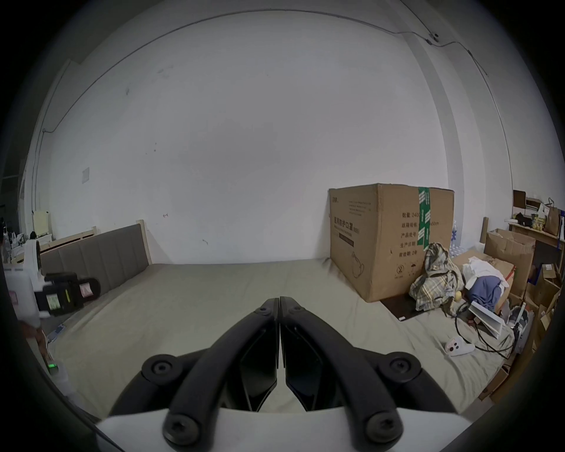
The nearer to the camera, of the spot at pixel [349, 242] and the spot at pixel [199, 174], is the spot at pixel [349, 242].
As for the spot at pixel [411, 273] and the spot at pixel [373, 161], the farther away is the spot at pixel [373, 161].
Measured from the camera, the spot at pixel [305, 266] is 106.0 cm away.
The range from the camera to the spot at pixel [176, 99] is 93.8 cm.
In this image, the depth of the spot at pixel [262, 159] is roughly 107.4 cm.
